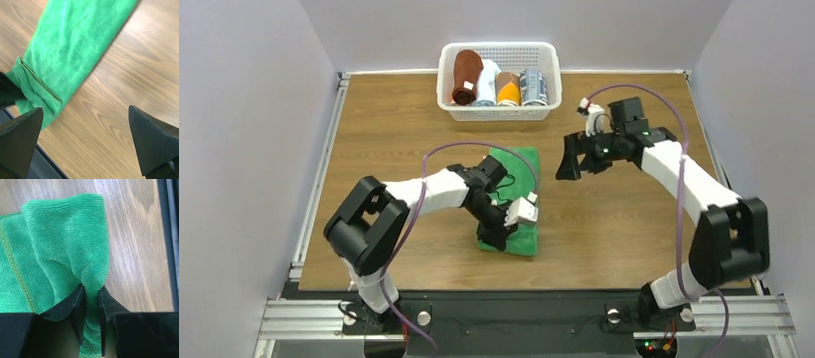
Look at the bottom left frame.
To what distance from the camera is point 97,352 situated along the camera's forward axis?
0.135m

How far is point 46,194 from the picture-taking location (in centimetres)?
14.1

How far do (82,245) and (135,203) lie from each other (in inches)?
2.86

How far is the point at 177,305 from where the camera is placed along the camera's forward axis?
18.2 centimetres

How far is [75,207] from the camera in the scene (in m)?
0.135

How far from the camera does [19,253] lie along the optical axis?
150 millimetres

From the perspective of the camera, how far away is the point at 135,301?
17.5 cm

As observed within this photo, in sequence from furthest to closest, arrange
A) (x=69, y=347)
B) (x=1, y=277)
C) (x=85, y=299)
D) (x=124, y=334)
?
1. (x=1, y=277)
2. (x=85, y=299)
3. (x=69, y=347)
4. (x=124, y=334)

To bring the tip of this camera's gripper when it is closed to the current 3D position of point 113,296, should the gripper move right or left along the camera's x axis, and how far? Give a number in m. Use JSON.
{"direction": "right", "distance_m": 0.025}

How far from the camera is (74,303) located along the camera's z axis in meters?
0.092

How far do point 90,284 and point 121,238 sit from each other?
0.063m

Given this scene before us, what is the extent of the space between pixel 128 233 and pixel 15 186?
117mm

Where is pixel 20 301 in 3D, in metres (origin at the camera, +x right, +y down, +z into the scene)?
(-0.075, 0.037, 0.163)

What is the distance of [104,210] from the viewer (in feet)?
0.453

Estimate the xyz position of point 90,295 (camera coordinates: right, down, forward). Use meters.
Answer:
(0.001, 0.024, 0.133)

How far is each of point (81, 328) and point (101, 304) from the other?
28 millimetres

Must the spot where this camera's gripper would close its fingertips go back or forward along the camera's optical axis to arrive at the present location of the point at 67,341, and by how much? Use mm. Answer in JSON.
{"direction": "back", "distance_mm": 88}

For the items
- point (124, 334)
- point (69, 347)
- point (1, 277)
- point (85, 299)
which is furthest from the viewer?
point (1, 277)

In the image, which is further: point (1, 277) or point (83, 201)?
point (1, 277)

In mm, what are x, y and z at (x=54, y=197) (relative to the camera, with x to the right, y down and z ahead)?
(-33, -68, 142)

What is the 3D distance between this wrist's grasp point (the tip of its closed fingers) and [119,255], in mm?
46

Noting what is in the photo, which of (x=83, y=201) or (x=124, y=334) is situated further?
(x=83, y=201)

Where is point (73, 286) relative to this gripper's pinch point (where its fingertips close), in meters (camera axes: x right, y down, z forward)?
(-0.019, 0.001, 0.001)

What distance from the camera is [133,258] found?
0.162 meters

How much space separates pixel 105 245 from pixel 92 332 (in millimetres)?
84

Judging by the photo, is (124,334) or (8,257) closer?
(124,334)

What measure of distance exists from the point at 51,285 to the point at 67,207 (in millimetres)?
78
